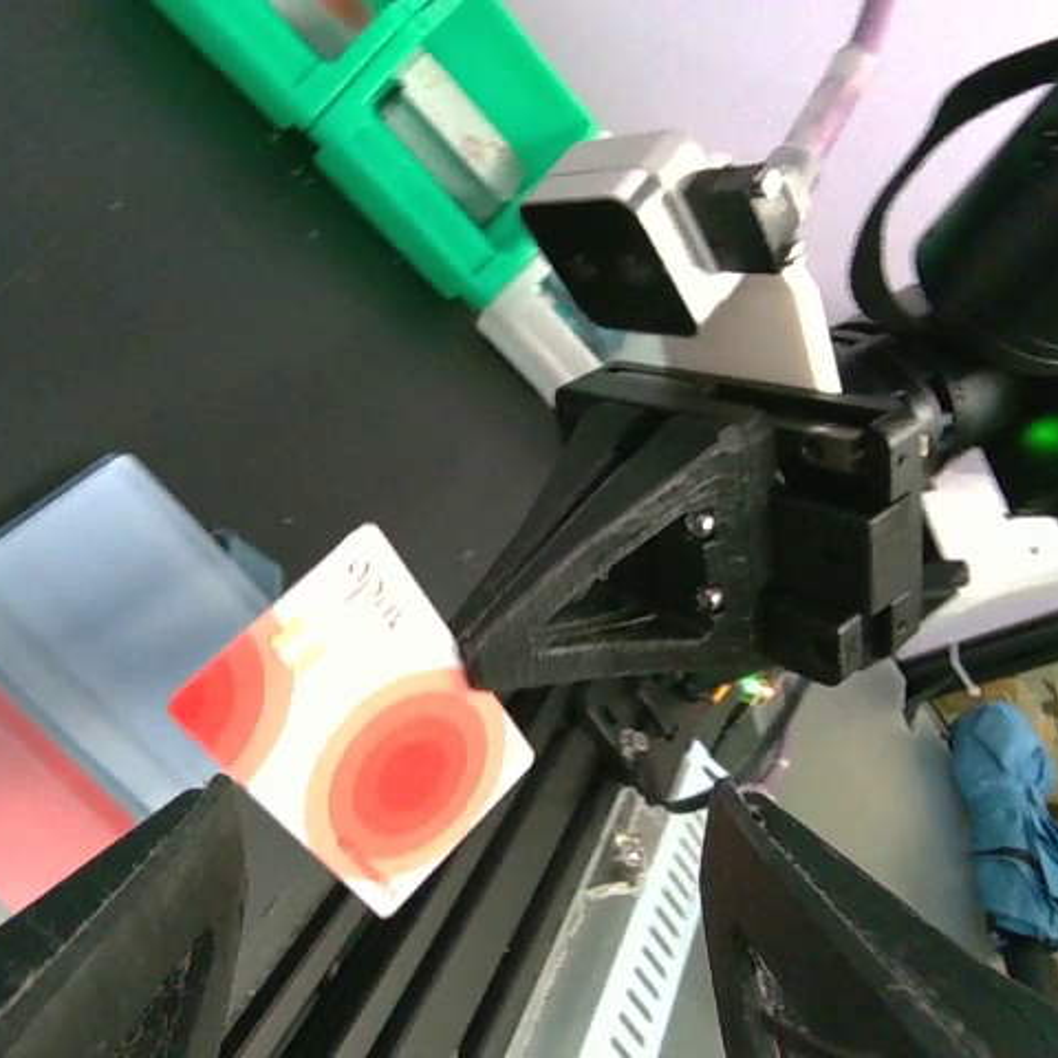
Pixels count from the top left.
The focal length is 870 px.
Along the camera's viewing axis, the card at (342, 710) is 6.8 inches out.
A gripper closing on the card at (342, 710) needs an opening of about 2.0 inches.
